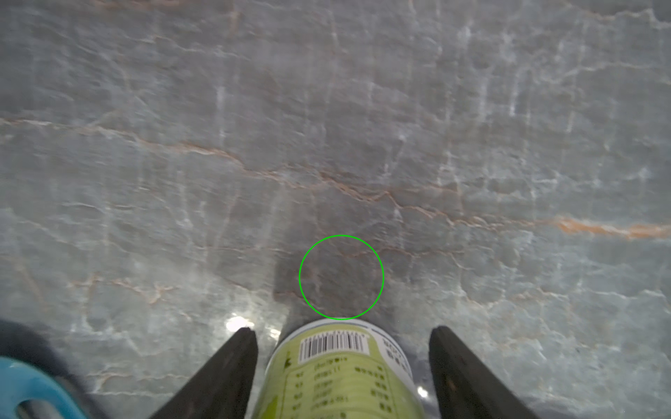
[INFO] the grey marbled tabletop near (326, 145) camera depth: 103mm
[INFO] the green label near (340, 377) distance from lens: 79mm
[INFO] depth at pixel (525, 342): 117mm
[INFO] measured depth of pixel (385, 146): 103mm
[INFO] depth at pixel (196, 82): 99mm
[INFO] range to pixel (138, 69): 98mm
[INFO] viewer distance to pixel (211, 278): 111mm
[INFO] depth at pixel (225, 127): 102mm
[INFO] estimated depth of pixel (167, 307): 113mm
